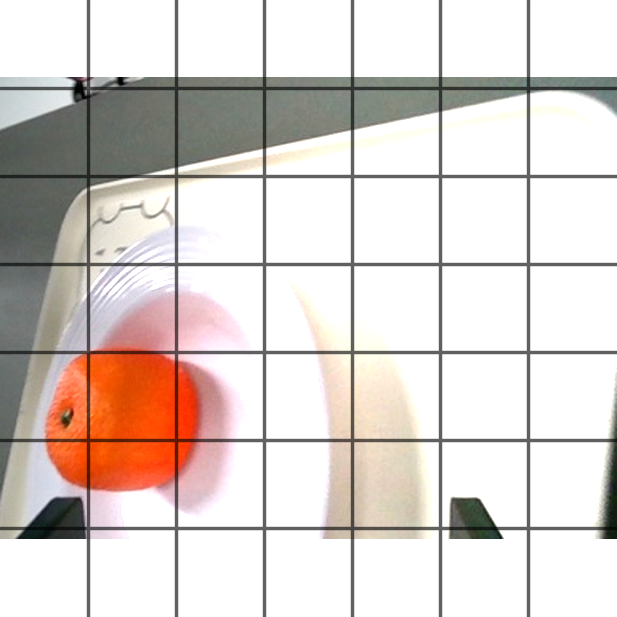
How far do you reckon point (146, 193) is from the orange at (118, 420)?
About 0.171 metres, straight-line.

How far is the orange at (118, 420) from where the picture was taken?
Maybe 0.271 metres.

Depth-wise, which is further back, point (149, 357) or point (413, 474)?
Point (149, 357) sits farther back.

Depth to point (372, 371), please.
The camera is 0.245 metres from point (372, 371).

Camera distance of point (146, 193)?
Around 0.388 metres.

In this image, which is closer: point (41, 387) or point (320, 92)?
Point (320, 92) is closest.

